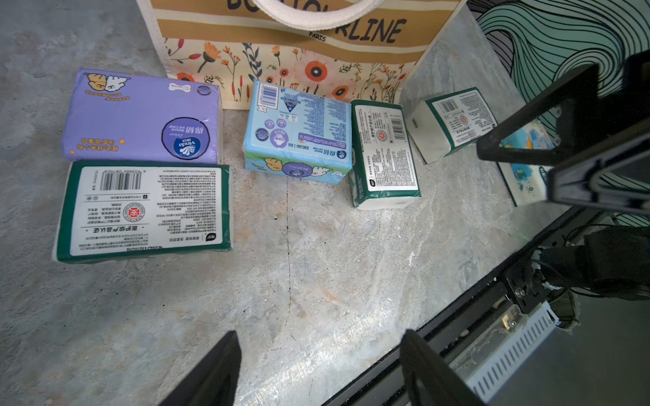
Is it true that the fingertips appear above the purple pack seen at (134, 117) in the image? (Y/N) N.
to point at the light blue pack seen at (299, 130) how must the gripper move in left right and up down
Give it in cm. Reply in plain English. Relative to where the gripper currently aims, the light blue pack seen at (299, 130) lies 2.7 centimetres left and 4.0 centimetres up.
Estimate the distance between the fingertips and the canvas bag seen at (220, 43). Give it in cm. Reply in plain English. The distance separating the canvas bag from the fingertips is 30.6 centimetres.
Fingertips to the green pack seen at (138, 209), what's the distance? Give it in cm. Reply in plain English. From the fingertips, the distance to the green pack seen at (138, 209) comes to 21.5 centimetres.
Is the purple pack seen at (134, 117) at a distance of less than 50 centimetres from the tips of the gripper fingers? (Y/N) Y
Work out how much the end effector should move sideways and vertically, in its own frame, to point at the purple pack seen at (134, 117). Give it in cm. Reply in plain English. Aligning the claw with the purple pack seen at (134, 117) in the end effector's frame takes 19.2 centimetres left and 6.0 centimetres up.
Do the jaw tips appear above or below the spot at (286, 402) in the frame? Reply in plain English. The jaw tips appear above the spot at (286, 402) in the frame.
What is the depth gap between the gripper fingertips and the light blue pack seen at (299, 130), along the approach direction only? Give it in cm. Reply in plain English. Looking down the gripper's axis, the fingertips are behind the light blue pack seen at (299, 130) by 23.1 centimetres.
